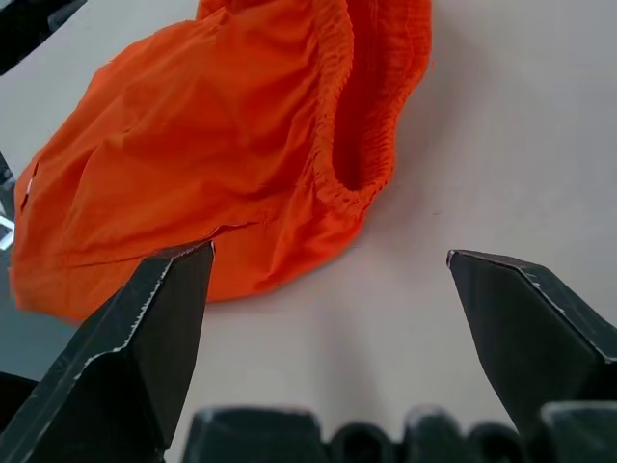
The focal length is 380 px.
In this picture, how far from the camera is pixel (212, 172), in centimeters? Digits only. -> 21
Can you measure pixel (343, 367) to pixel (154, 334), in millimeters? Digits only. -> 108
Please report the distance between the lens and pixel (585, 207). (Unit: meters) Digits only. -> 0.15
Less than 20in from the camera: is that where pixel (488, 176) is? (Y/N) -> Y
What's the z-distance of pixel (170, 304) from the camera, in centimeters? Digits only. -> 7
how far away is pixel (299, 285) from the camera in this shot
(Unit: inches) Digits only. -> 7
